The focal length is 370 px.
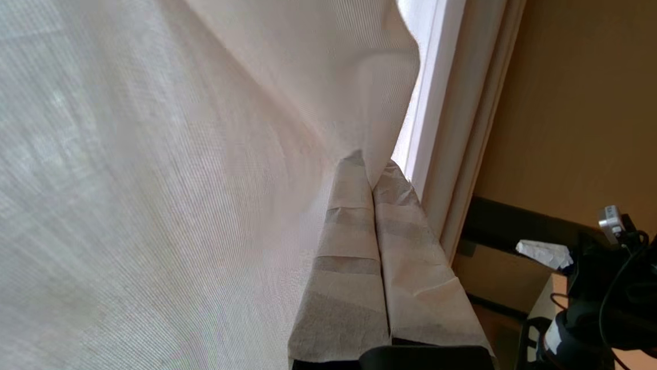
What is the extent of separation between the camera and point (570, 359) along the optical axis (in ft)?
1.887

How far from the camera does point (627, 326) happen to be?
0.514m

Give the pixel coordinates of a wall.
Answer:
(599, 90)

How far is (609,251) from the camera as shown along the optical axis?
0.513m

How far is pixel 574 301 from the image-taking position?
53.9 centimetres

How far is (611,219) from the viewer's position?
483 millimetres
